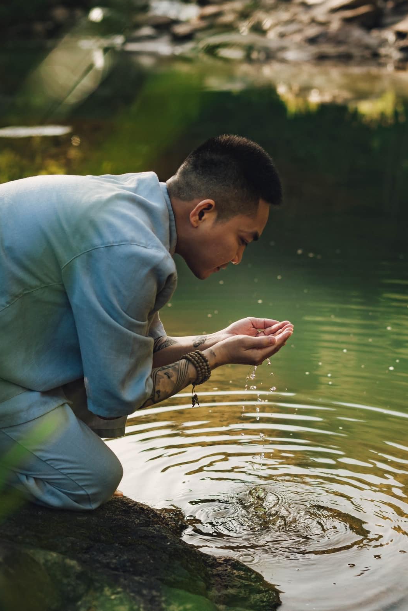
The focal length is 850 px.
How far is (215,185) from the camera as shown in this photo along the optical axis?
2.49 meters

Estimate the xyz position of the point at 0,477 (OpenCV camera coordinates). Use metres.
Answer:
(-0.56, 0.48, 2.37)

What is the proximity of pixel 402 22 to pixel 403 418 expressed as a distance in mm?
17628

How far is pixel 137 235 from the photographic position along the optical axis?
2149mm

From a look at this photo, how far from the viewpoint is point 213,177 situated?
98.1 inches

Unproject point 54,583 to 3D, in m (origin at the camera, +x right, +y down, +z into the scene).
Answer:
(-0.33, 0.62, 1.89)

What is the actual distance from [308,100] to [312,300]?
10236mm

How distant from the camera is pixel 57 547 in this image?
2116 mm

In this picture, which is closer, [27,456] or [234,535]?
[27,456]

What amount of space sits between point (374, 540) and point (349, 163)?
7.87 metres

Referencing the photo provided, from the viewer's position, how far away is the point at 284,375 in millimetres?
4383

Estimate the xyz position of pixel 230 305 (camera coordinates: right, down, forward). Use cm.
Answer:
(17, 0, 530)

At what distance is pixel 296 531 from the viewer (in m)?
2.97

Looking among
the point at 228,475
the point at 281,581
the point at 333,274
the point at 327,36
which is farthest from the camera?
the point at 327,36

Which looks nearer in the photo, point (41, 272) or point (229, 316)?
point (41, 272)

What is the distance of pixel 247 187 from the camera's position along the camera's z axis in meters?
2.49

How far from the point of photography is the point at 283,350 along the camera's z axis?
4.74 m

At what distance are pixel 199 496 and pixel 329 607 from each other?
0.82 metres

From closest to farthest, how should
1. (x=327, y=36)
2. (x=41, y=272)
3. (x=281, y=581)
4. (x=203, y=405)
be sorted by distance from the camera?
(x=41, y=272) < (x=281, y=581) < (x=203, y=405) < (x=327, y=36)

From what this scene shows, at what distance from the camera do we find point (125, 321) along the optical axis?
2.14 meters

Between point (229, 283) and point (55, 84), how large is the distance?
16.8 feet

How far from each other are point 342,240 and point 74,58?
20.9 ft

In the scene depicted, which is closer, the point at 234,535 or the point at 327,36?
the point at 234,535
